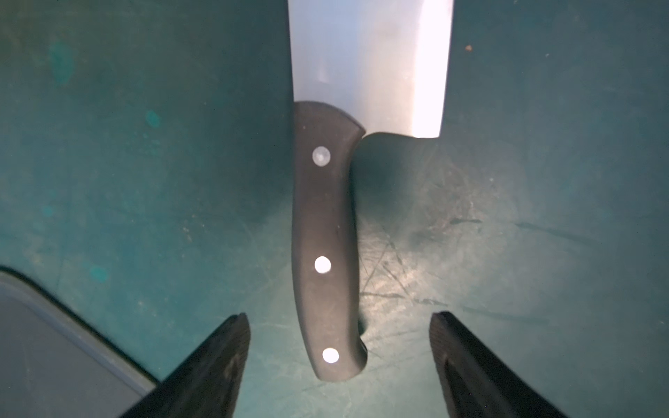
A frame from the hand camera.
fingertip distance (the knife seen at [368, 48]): 114 mm
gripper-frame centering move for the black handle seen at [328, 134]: left 7 mm / up 68 mm
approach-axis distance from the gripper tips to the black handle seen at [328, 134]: 42 mm
